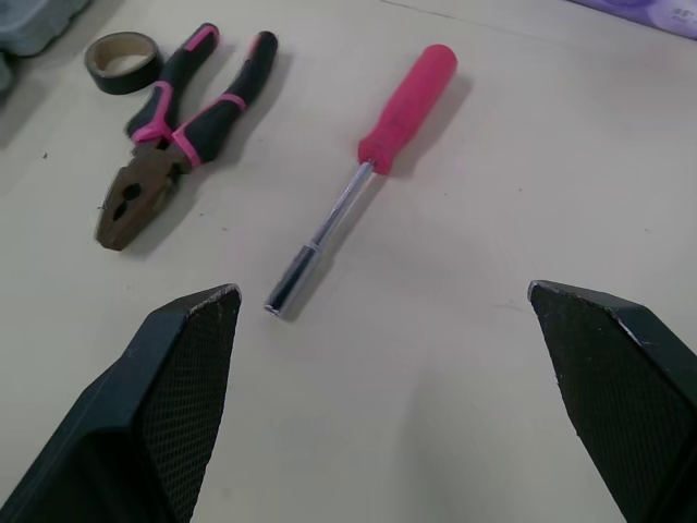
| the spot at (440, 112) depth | 22 centimetres. |
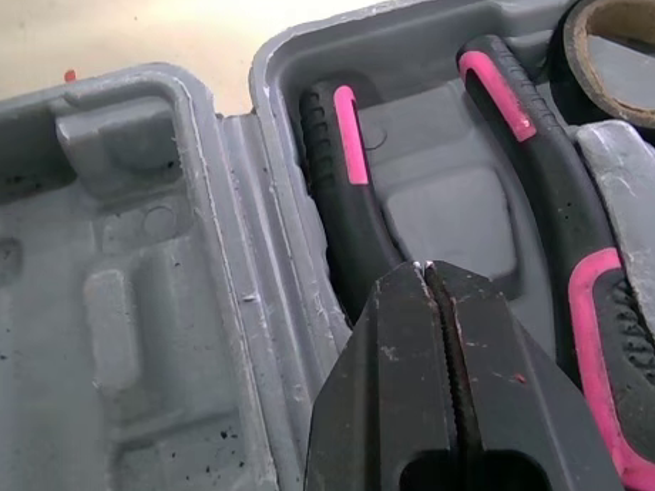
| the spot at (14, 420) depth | 10 centimetres. |
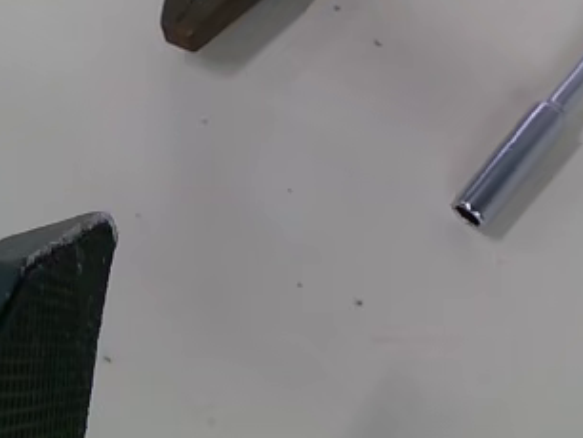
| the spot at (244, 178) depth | 17 centimetres. |
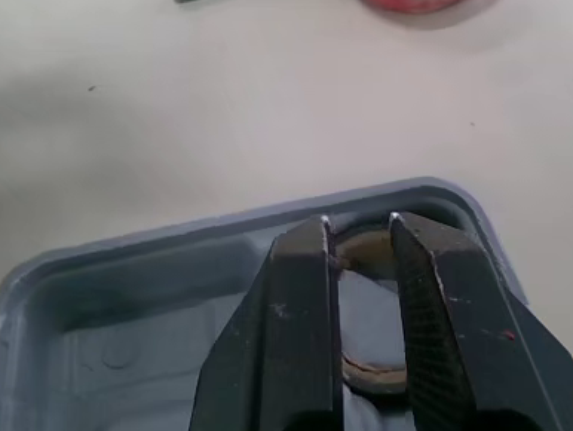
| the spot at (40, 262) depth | 14 centimetres. |
